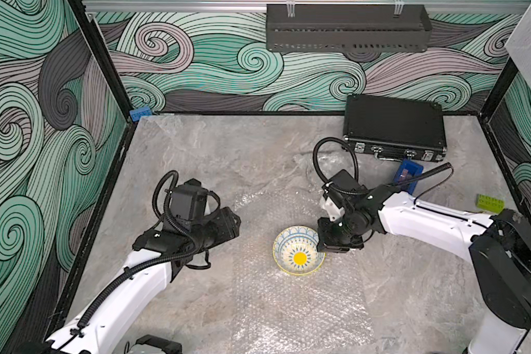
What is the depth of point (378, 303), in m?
0.85
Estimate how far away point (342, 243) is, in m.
0.79
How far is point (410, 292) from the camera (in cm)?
86.5
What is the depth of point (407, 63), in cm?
114.7
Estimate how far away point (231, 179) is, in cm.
108.8
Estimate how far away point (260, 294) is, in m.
0.86
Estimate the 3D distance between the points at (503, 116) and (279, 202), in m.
0.76
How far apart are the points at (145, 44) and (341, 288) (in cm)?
85.3
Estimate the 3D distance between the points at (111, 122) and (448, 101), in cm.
109.6
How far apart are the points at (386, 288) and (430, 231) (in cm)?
37.2
